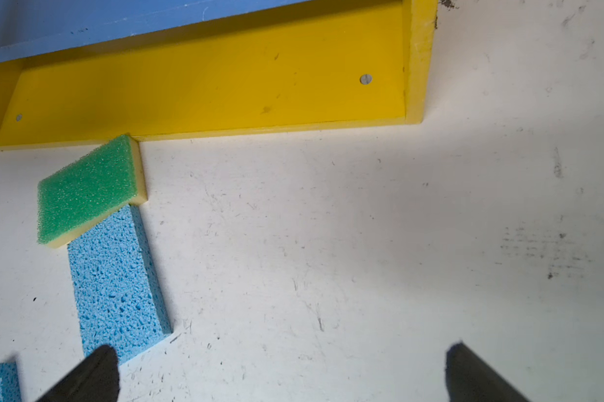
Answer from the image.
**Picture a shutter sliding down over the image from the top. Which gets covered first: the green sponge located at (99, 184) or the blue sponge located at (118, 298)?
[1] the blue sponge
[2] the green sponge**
[2]

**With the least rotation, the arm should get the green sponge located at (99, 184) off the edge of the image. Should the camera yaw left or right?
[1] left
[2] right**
[2]

